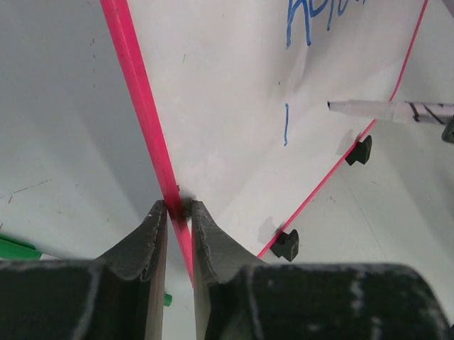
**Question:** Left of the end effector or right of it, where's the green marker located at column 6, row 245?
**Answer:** left

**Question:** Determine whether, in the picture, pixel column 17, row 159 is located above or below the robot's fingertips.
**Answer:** above

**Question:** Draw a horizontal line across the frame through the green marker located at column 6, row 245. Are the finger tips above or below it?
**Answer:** above

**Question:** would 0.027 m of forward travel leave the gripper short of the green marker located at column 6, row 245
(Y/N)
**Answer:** N

